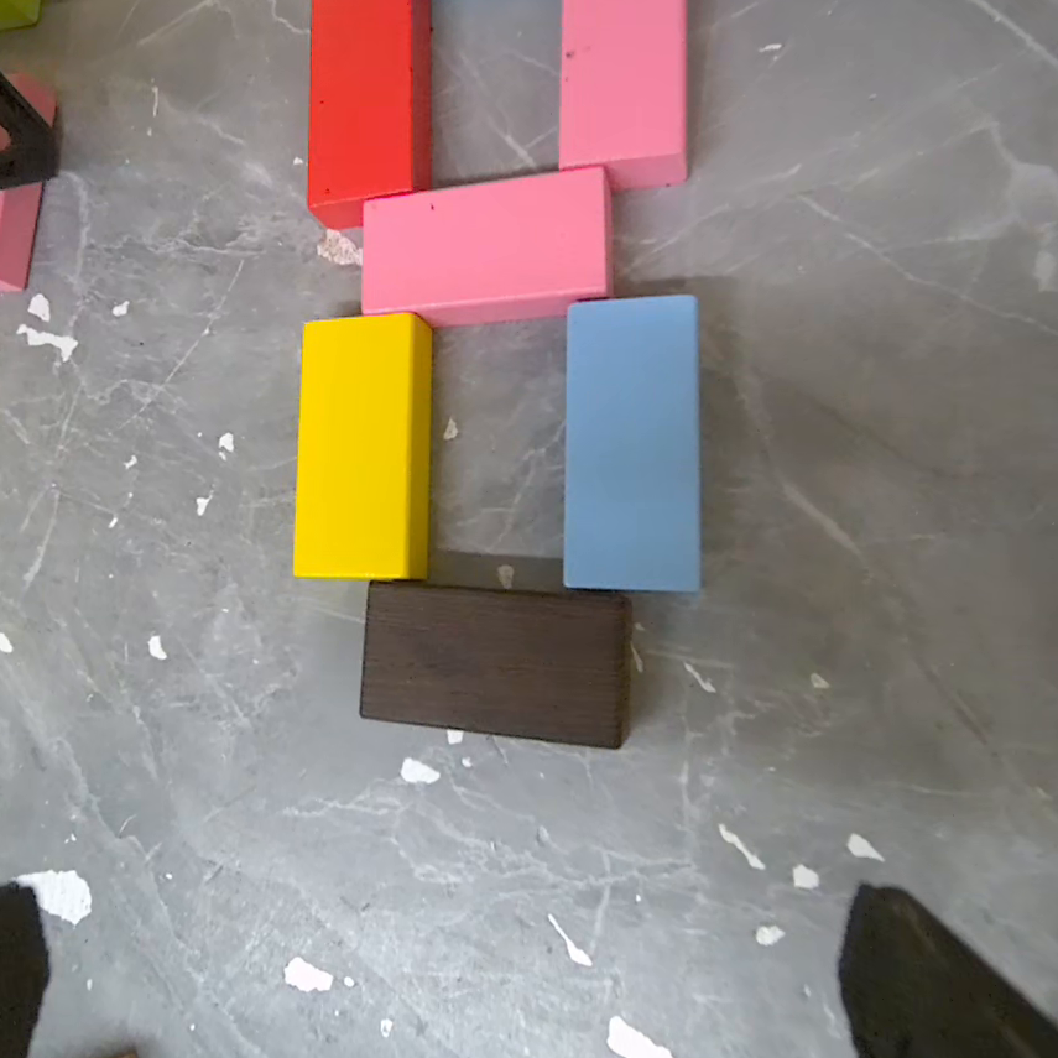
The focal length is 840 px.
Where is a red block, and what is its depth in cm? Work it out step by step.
Position in the image: (369, 11)
Edges: (311, 96), (430, 96)
Size in pixels = 430 − 311 = 119 px
Real size ≈ 3.1 cm
Depth = focal length × real size / size in pixels = 840 × 3.1 / 119 = 21.9 cm
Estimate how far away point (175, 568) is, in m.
0.229
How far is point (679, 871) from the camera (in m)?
0.179
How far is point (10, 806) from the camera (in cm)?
23.4
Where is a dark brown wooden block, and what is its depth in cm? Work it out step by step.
Position in the image: (477, 661)
Edges: (364, 656), (626, 671)
Size in pixels = √((626 − 364)² + (671 − 656)²) = 262 px
Real size ≈ 5.8 cm
Depth = focal length × real size / size in pixels = 840 × 5.8 / 262 = 18.6 cm
